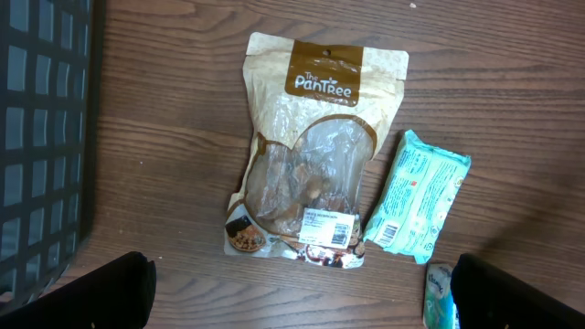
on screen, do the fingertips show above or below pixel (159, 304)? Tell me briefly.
The fingertips appear above pixel (159, 304) in the camera image.

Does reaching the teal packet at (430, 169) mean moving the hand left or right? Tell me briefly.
I'm going with right.

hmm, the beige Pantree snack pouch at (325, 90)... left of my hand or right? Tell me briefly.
It's right for the beige Pantree snack pouch.

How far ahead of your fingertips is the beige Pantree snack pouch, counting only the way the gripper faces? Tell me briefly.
The beige Pantree snack pouch: 21 centimetres.

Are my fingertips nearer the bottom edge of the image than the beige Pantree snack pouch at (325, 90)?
Yes.

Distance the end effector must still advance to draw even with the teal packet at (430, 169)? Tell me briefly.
Around 19 centimetres forward.

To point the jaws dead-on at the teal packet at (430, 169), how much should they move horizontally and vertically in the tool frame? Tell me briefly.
It's 13 centimetres right and 6 centimetres down.

